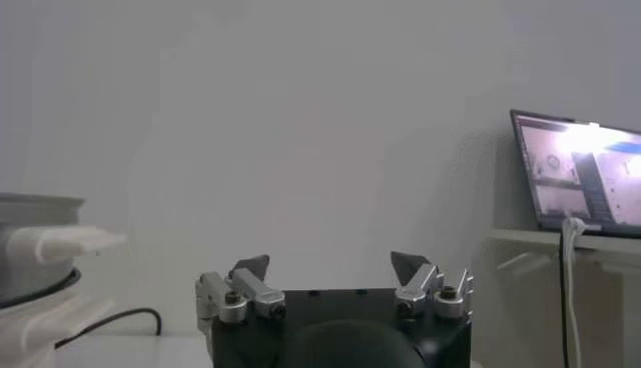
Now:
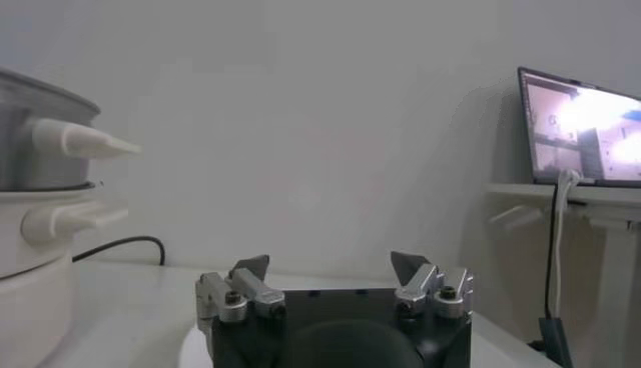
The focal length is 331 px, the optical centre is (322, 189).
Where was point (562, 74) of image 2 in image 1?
[556, 113]
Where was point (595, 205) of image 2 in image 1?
[605, 252]
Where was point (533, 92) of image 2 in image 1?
[528, 134]
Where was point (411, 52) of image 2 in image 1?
[402, 103]
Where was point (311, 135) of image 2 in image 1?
[307, 192]
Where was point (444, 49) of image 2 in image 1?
[434, 98]
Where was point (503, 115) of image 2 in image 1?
[500, 158]
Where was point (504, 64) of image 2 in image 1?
[499, 108]
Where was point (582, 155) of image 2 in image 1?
[586, 194]
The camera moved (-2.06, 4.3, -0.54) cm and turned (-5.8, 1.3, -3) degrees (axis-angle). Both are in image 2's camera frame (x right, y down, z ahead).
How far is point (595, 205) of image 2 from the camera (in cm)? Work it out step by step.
Match in image 1: (605, 252)
Lens distortion: small
Corrected for the turn = (605, 252) rotated by (5.8, -1.3, 3) degrees = (585, 231)
Shift in y = 231 - 205 = 26 px
Pixels from centre = 231 - 189 = 42 px
Depth = (focal length * move down - pixels from centre * move ahead) / shift = (331 * 4.3 - 42 * (-0.54)) / 26 = (1423.3 - (-22.68)) / 26 = 1445.98 / 26 = 55.6 cm
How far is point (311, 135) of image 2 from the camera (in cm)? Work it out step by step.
Match in image 1: (307, 192)
Lens distortion: small
Corrected for the turn = (307, 192) rotated by (5.8, -1.3, 3) degrees = (300, 157)
Shift in y = 157 - 135 = 22 px
Pixels from centre = 157 - 189 = -32 px
Depth = (focal length * move down - pixels from centre * move ahead) / shift = (331 * 4.3 - (-32) * (-0.54)) / 22 = (1423.3 - 17.28) / 22 = 1406.02 / 22 = 63.9 cm
